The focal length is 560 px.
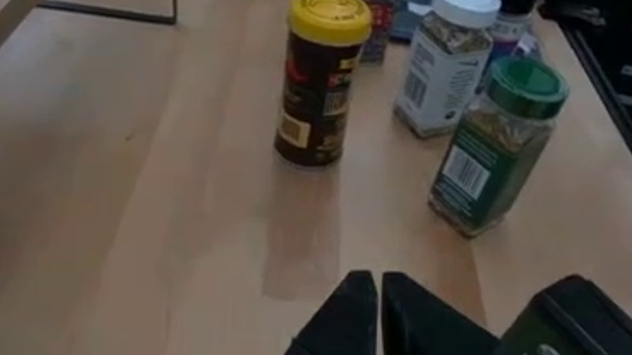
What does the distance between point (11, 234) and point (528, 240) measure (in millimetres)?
315

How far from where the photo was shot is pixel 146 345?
0.272 m

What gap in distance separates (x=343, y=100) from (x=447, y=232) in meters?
0.109

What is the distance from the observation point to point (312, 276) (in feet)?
1.040

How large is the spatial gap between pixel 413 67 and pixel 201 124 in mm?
159

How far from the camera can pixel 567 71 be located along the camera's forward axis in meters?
0.543

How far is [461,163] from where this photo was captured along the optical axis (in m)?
0.334

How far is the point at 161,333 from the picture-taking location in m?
0.277

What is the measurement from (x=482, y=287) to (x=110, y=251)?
217 millimetres

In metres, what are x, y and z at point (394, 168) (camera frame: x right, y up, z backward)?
(0.057, 0.006, -0.397)

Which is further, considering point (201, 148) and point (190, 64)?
point (190, 64)

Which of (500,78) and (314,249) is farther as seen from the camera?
(314,249)

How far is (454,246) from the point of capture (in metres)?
0.349

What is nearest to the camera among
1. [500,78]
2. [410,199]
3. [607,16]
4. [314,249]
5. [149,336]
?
[149,336]

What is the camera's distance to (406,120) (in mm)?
432

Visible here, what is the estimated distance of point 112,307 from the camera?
28.4 centimetres

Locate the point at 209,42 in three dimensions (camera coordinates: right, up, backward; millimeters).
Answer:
(-91, 116, -486)

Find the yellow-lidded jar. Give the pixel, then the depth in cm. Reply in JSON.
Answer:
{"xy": [324, 74], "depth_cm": 33.5}
